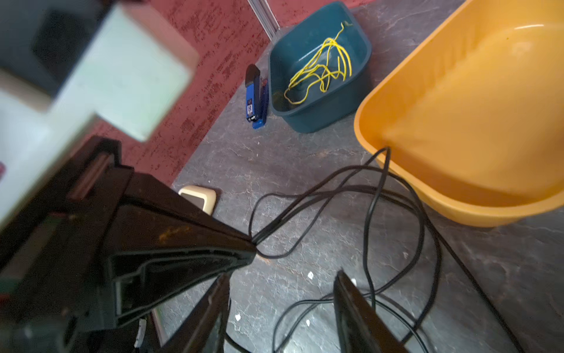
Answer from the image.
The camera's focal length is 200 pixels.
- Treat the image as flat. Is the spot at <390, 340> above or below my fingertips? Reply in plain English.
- In the image, the spot at <390, 340> is below the fingertips.
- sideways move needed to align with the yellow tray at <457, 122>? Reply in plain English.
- With respect to the gripper tips, the lateral displacement of the yellow tray at <457, 122> is 20.4 cm to the right.
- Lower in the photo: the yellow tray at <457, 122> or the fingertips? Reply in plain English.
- The fingertips are lower in the photo.
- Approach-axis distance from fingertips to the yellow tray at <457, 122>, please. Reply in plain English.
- For the fingertips to be even with the yellow tray at <457, 122>, the arm must advance 15.8 cm.
